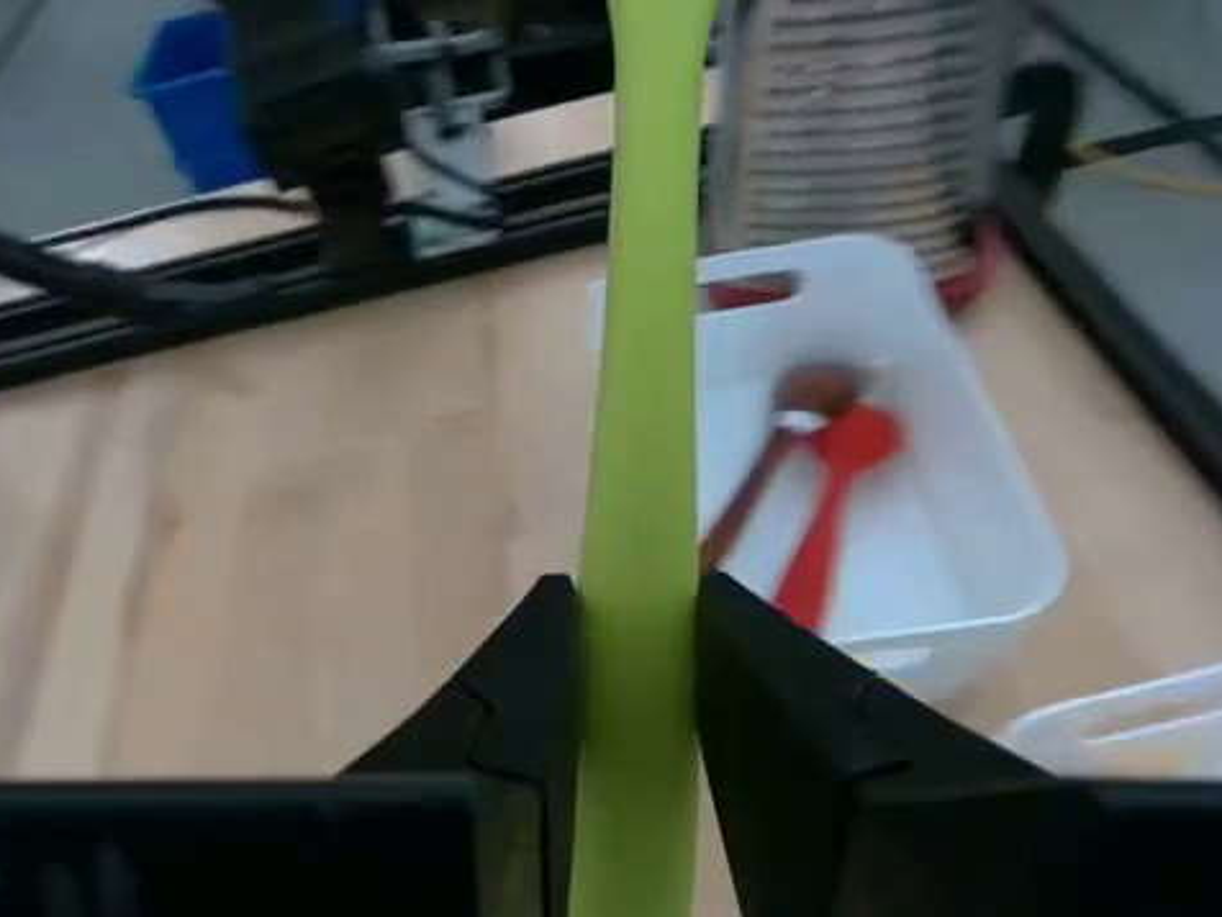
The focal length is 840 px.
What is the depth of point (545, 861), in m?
0.061
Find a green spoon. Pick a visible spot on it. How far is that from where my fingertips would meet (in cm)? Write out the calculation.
Where the fingertips would meet: at (629, 613), depth ~ 10.9 cm
Green spoon: at (637, 566), depth ~ 9.5 cm
Forward = object depth - fingertip depth = 9.5 - 10.9 = -1.4 cm
Right of the fingertips ~ 0.0 cm
Down from the fingertips ~ -0.8 cm
Straight-line distance = sqrt(forward**2 + right**2 + down**2) = sqrt((-1.4)**2 + 0.0**2 + (-0.8)**2) = 1.6 cm
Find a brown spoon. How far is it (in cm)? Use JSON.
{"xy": [820, 386], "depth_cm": 39.3}
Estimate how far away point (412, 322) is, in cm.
51.6
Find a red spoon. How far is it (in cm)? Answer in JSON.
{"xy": [856, 445], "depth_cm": 36.4}
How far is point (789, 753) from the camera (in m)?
0.068
